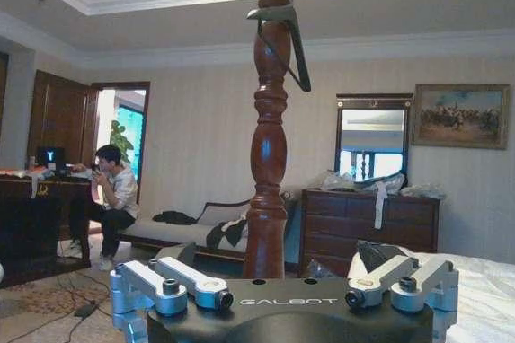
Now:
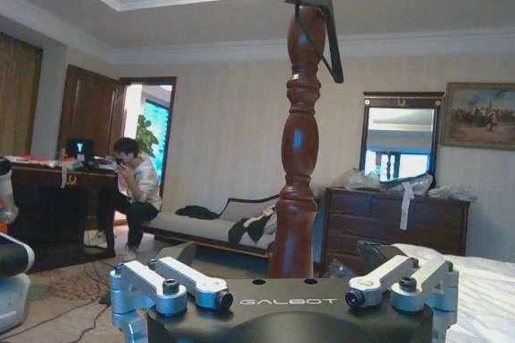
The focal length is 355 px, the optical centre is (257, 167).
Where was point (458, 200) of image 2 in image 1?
[429, 198]
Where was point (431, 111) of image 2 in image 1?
[402, 112]
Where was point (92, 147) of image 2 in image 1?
[63, 155]
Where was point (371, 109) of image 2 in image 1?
[344, 111]
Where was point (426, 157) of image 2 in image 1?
[400, 156]
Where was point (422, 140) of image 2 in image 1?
[395, 139]
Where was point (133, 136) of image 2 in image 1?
[107, 142]
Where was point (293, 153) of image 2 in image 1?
[262, 163]
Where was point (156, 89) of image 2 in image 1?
[130, 94]
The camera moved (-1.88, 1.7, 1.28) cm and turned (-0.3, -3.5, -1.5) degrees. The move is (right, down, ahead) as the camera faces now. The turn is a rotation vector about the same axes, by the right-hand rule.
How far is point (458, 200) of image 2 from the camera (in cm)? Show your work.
In image 1: (429, 198)
Lens distortion: small
With the camera's turn undone = (429, 198) rotated by (0.3, 3.5, 1.5) degrees = (456, 202)
Parallax in x = 456 - 458 = -2 px, too small to triangulate
Depth ≈ 284.8 cm
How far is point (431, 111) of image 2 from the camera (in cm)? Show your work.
In image 1: (402, 112)
Lens distortion: small
With the camera's turn undone = (402, 112) rotated by (0.3, 3.5, 1.5) degrees = (430, 113)
Parallax in y = 113 - 111 = 2 px, too small to triangulate
Depth ≈ 337.9 cm
